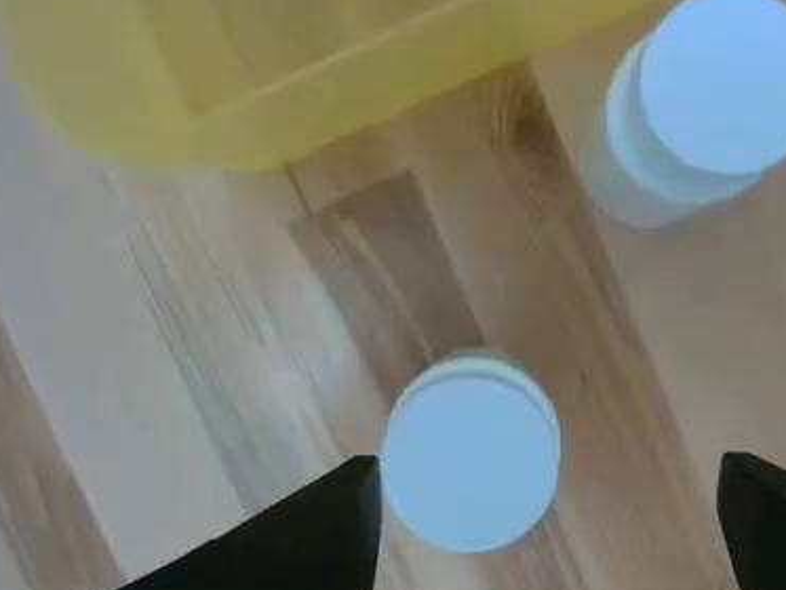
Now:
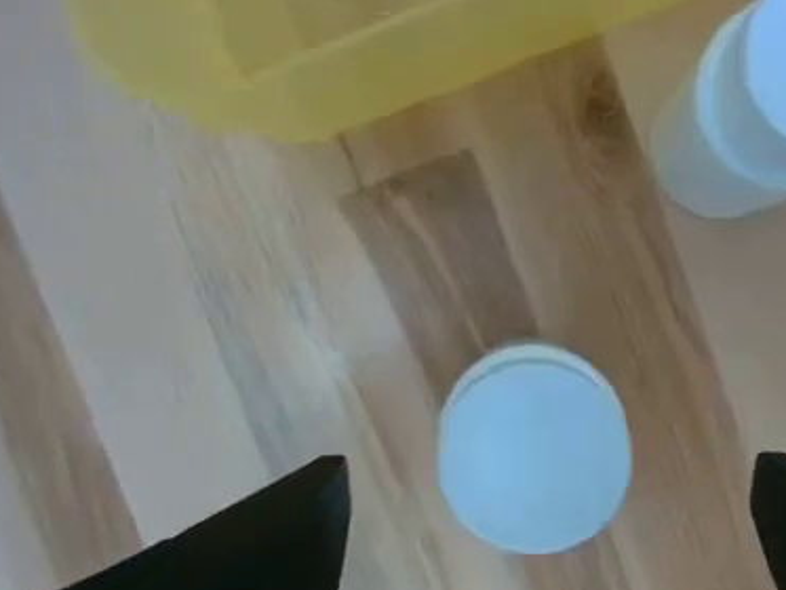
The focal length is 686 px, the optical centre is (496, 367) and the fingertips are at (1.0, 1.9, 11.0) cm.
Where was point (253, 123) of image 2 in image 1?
[203, 159]
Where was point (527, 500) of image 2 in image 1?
[465, 503]
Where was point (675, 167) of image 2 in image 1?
[599, 182]
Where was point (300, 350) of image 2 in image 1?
[259, 372]
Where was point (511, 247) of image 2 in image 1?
[453, 262]
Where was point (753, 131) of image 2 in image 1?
[657, 154]
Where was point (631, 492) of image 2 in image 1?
[564, 488]
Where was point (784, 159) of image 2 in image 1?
[688, 177]
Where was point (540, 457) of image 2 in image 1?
[474, 461]
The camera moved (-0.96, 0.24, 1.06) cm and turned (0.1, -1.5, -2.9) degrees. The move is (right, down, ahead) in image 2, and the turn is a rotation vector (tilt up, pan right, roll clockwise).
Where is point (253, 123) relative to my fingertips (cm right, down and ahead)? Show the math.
In image 1: (203, 159)
Lens distortion: small
Without the rotation = (203, 159) rotated by (-0.1, 1.5, 2.9) degrees = (235, 149)
Shift in y = 149 - 123 = 26 px
Pixels from centre = 149 - 367 = -218 px
Depth = (focal length * move down - pixels from centre * move ahead) / shift = (686 * 0.24 - (-218) * 1.06) / 26 = (164.64 - (-231.08)) / 26 = 395.72 / 26 = 15.2 cm
Right of the camera = (x - centre x) * depth / focal length = (253 - 496) * 15.2 / 686 = -5.4 cm
Down from the camera = (y - centre y) * depth / focal length = (123 - 367) * 15.2 / 686 = -5.4 cm
Offset = (right, down, depth) - fingertips = (-5.4, -5.4, 15.2) - (1.0, 1.9, 11.0) = (-6.4, -7.3, 4.2) cm
Would closing now pinch that exact spot? no
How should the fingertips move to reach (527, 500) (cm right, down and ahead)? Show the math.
In image 1: (465, 503)
Lens distortion: small
Without the rotation = (465, 503) rotated by (-0.1, 1.5, 2.9) degrees = (476, 503)
Shift in x = 476 - 527 = -51 px
Pixels from centre = 476 - 496 = -20 px
Depth = (focal length * move right - pixels from centre * move ahead) / shift = (686 * (-0.96) - (-20) * 1.06) / (-51) = (-658.56 - (-21.2)) / (-51) = -637.36 / (-51) = 12.5 cm
Right of the camera = (x - centre x) * depth / focal length = (527 - 496) * 12.5 / 686 = 0.6 cm
Down from the camera = (y - centre y) * depth / focal length = (500 - 367) * 12.5 / 686 = 2.4 cm
Offset = (right, down, depth) - fingertips = (0.6, 2.4, 12.5) - (1.0, 1.9, 11.0) = (-0.4, 0.5, 1.5) cm
Would closing now pinch that exact spot? maybe
